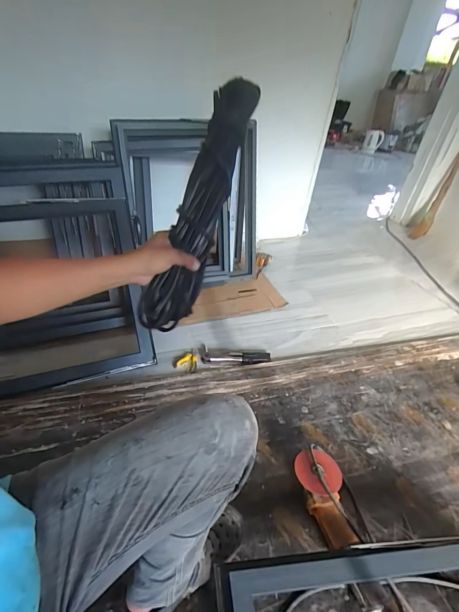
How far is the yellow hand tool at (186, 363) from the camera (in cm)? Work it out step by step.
Opposite edges: (172, 363), (197, 363)
Physical span across the view ~ 8.4 cm
Apparent span = 197 - 172 = 25 px
Focal length ~ 330 px
Distance from the camera = focal length * physical span / apparent span = 330 * 8.4 / 25 = 110.9 cm
